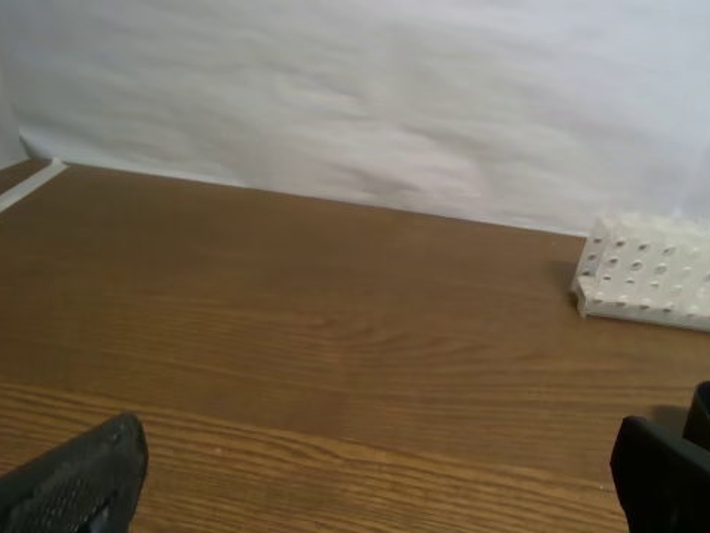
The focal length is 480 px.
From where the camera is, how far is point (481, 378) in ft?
1.202

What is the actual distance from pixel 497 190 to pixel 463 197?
0.143 feet

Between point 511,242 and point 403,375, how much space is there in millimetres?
284

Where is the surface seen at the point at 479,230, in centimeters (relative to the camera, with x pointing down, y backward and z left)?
(-4.6, -59.9, -15.8)

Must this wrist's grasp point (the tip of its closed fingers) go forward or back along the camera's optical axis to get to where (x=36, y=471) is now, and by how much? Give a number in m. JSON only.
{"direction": "back", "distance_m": 0.023}

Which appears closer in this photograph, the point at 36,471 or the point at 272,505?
the point at 36,471

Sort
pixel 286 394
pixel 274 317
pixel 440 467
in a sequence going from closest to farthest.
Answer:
pixel 440 467 → pixel 286 394 → pixel 274 317

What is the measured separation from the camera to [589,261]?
1.511 ft

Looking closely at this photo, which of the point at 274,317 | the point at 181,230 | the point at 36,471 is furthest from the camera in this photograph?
the point at 181,230

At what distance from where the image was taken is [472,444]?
310 millimetres

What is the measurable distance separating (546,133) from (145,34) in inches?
19.50

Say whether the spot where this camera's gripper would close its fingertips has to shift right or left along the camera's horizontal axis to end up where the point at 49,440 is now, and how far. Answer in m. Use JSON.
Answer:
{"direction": "left", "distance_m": 0.188}

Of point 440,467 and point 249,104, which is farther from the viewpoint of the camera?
point 249,104

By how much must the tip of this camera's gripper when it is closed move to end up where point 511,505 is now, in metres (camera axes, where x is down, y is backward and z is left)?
(0.103, -0.178, -0.087)

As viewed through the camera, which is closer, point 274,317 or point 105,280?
point 274,317

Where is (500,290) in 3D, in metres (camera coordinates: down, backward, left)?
(0.025, -0.478, -0.148)

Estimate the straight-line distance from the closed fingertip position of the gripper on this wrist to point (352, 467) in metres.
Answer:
0.213

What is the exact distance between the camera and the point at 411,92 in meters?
0.562

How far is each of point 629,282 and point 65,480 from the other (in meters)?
0.468

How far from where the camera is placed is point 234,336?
15.35 inches

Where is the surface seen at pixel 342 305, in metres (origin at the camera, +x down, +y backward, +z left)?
(0.036, -0.438, 0.011)

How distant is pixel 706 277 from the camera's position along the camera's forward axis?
41.7cm

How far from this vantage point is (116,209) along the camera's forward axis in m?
0.572

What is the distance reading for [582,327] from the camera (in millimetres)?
434

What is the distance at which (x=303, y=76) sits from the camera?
575mm

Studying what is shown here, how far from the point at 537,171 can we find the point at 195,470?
49.5cm

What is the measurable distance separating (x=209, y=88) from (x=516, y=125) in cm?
37.9
